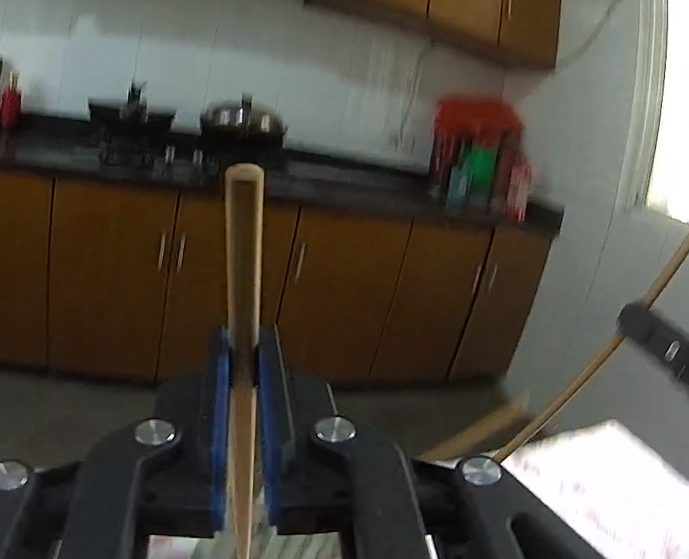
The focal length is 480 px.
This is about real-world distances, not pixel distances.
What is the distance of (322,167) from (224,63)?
2.012 ft

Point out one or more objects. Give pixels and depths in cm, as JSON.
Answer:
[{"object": "pale green utensil holder", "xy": [269, 558], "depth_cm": 33.3}, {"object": "wooden chopstick", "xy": [243, 261], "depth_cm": 9.9}]

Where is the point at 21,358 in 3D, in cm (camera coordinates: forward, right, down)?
(129.6, -104.8, 29.7)

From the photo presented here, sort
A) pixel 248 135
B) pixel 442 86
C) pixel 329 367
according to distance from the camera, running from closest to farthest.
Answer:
pixel 248 135 → pixel 329 367 → pixel 442 86

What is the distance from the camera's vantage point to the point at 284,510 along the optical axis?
71 millimetres

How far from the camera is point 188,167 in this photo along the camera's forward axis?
4.648 feet

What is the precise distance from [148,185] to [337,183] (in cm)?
76.1

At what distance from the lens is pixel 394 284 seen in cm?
170.6

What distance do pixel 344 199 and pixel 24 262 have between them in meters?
1.049

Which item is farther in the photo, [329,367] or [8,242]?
[329,367]

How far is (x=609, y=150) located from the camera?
1.683m

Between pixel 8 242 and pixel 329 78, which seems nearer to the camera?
pixel 8 242

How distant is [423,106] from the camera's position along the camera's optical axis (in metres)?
2.119

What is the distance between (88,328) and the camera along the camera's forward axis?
1348 mm

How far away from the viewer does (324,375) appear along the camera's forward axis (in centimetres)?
175.2

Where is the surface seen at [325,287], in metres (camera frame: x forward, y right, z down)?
(1.605, -0.063, 0.027)

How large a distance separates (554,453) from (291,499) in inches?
29.11

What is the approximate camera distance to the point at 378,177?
211.6cm
